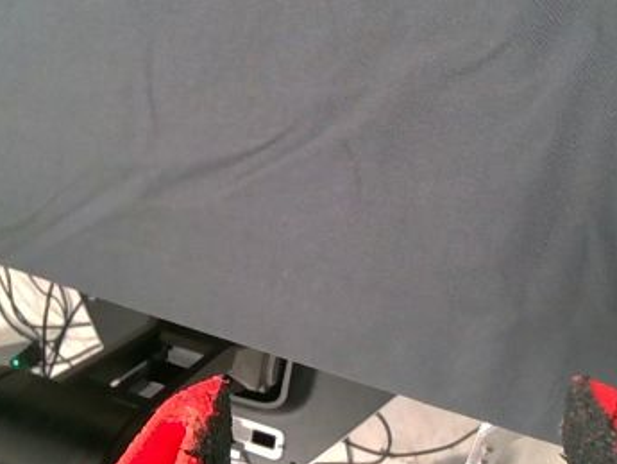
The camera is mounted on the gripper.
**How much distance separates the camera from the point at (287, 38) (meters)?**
Roughly 0.229 meters from the viewpoint.

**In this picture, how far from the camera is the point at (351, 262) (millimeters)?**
254 millimeters or so.

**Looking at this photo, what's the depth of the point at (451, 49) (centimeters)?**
I'd say 21.4 centimeters.

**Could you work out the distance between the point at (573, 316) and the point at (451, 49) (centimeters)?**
Roughly 10.0 centimeters in a straight line.

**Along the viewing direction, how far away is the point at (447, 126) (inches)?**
I'd estimate 8.8 inches.

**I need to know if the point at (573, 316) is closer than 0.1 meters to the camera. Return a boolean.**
false

